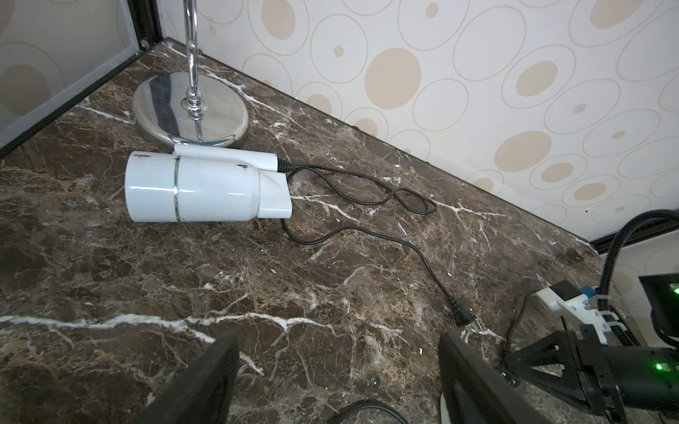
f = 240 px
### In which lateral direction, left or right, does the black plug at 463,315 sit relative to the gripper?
Easy: right.

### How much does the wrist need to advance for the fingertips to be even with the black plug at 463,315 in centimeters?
17.7 centimeters more.

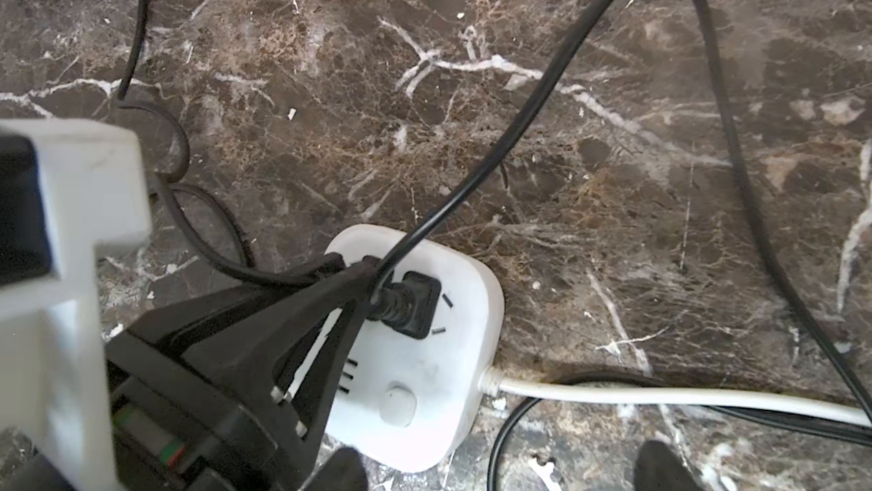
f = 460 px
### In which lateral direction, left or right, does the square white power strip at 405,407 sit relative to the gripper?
Easy: left.

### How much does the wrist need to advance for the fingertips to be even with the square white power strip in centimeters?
9.3 centimeters more.

